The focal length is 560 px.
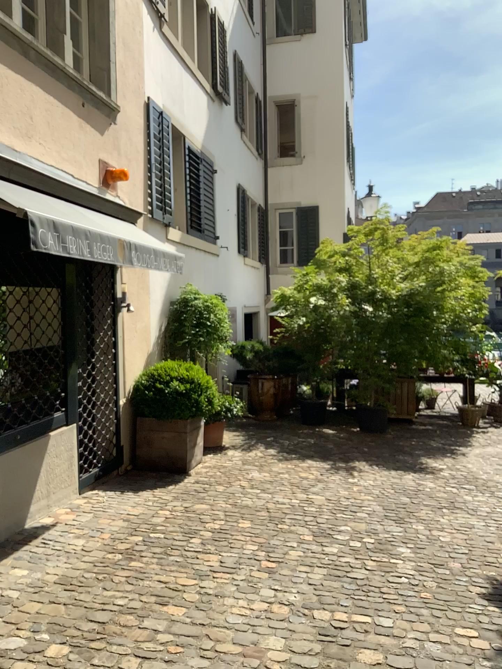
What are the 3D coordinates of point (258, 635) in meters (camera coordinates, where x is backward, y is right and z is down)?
(-2.71, 0.03, 1.46)

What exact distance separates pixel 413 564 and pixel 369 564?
300 mm

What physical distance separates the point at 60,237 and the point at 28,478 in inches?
75.3

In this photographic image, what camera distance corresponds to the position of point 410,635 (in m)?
2.76

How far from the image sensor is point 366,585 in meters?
3.31

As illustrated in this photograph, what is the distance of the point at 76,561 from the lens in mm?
3508

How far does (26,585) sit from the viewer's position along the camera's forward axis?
3197 millimetres

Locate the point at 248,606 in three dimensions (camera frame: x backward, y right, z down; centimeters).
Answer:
(-299, -2, 146)

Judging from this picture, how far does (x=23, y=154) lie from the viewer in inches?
157

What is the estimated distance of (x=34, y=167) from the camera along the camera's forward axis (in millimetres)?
4047

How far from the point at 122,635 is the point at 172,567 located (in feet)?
2.55

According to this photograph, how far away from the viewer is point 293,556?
3.69 meters

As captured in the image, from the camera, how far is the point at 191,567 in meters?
3.45

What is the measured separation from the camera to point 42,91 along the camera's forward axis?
14.3 ft

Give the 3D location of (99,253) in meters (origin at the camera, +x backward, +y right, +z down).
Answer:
(-3.89, -1.06, -0.55)
